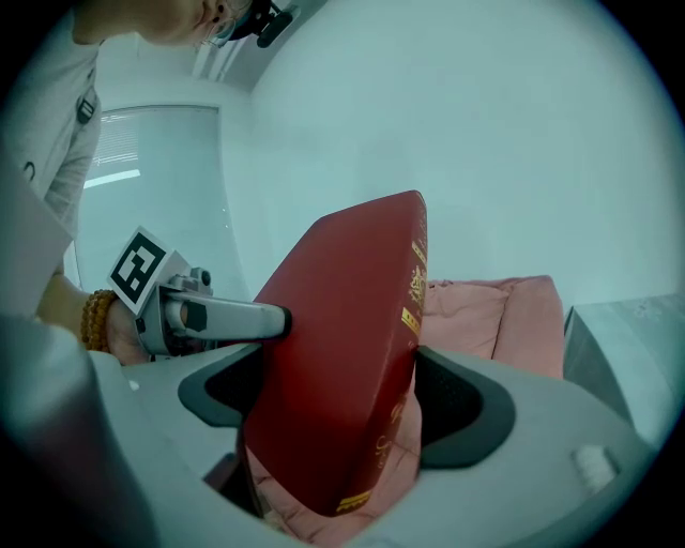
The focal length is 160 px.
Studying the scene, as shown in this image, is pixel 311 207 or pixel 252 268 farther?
pixel 252 268

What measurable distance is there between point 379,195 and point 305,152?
1.704 feet

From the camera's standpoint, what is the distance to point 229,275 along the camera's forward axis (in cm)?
102.5

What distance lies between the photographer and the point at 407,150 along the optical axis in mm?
463

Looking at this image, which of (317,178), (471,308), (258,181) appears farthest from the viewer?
(258,181)

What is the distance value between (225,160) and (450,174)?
1.461 meters

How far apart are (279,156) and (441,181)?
0.970 meters

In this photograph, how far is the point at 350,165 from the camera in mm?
616

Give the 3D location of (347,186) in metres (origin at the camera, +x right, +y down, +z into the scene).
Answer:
(0.030, -0.360, 0.656)

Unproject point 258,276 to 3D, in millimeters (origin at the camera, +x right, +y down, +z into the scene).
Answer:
(-645, 59, 1186)

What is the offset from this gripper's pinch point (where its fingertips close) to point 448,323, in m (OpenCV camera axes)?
(0.297, 0.093, 0.264)

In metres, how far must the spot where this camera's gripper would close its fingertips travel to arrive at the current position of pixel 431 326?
0.410

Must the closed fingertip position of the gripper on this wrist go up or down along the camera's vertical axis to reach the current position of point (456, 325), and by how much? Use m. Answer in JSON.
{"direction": "down", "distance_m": 0.096}

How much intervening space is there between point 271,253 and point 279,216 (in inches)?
12.35

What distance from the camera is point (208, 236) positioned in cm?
91.3

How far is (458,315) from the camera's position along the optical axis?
357mm

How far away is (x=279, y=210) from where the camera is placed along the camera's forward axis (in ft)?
3.261

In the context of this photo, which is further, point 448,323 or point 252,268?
point 252,268

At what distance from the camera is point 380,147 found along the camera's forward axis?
0.515 metres

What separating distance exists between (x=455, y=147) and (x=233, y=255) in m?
1.355

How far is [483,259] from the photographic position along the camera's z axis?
0.404m

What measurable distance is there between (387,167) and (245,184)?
1126 millimetres

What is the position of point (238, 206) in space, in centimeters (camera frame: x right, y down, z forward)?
(-77.8, -48.2, 105.9)

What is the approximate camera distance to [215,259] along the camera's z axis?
95.4cm

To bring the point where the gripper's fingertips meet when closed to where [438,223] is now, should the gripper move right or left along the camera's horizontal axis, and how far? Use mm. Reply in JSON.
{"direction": "right", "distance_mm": 330}

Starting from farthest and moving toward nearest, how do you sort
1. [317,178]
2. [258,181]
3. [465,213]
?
[258,181], [317,178], [465,213]

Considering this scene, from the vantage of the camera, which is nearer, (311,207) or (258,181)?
(311,207)
